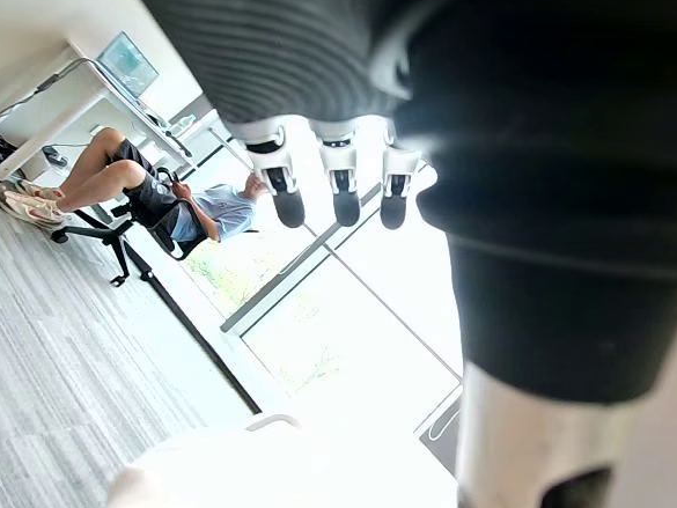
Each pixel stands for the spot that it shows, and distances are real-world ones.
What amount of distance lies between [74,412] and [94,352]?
351mm

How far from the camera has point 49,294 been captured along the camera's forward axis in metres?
1.653

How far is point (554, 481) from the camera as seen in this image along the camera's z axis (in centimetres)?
9.9

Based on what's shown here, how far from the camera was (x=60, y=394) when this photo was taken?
4.472 feet

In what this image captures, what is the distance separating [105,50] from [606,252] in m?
2.351

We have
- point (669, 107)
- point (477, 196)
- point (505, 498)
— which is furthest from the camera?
point (505, 498)

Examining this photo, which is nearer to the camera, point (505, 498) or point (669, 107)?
point (669, 107)

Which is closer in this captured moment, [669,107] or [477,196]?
[669,107]

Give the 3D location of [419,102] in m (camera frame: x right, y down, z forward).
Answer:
(0.016, -0.029, 0.068)

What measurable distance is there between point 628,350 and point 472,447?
6.1 cm

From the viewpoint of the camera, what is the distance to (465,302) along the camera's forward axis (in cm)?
9.9

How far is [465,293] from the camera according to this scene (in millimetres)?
98

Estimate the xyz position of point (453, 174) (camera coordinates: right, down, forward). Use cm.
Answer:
(2.4, -1.7, 7.3)

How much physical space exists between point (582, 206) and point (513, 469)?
0.088 m

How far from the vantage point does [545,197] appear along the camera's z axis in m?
0.063

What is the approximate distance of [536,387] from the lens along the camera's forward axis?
9.1 centimetres

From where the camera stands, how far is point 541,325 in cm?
8.4

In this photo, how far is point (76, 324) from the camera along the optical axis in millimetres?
1672

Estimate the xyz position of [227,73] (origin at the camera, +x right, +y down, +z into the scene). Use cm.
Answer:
(-2.5, -4.1, 8.2)

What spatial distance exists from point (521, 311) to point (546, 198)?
0.036 meters

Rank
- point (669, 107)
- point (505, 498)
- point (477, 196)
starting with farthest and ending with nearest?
point (505, 498) → point (477, 196) → point (669, 107)

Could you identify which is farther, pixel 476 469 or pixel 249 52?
pixel 476 469

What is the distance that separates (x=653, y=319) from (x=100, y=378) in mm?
1932
